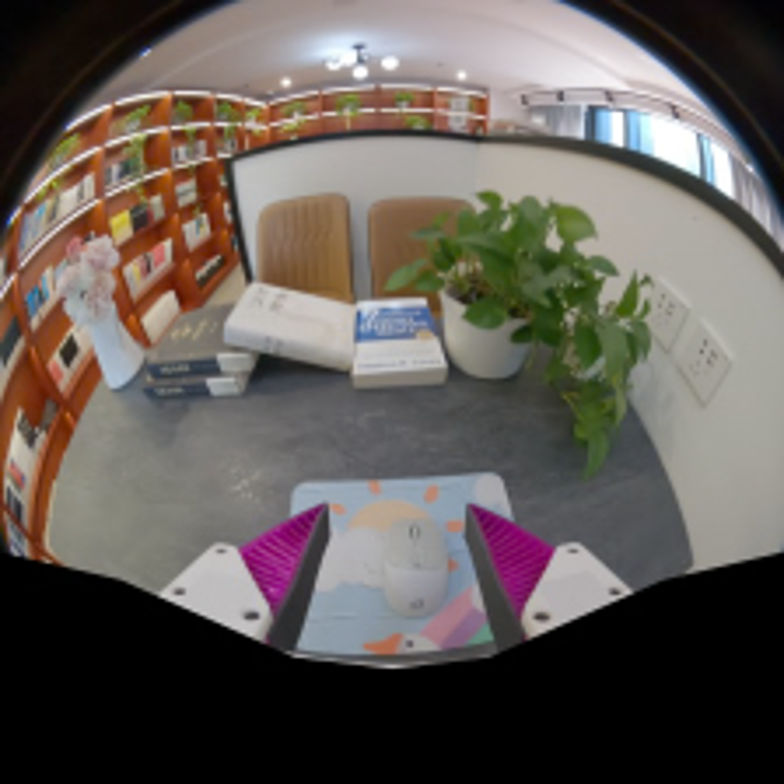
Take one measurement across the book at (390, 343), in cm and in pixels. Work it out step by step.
True size ≈ 13.0 cm
Opposite edges: (358, 343), (439, 343)
Size in the image = 439 - 358 = 81 px
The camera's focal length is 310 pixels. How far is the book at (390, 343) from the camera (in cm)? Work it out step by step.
Depth = focal length × true size / size in the image = 310 × 13.0 / 81 = 49.8 cm
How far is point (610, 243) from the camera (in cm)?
42.7
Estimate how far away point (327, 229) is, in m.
1.129
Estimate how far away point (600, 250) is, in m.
0.468
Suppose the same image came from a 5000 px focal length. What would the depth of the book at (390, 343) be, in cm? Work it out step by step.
Depth = focal length × true size / size in the image = 5000 × 13.0 / 81 = 802.5 cm
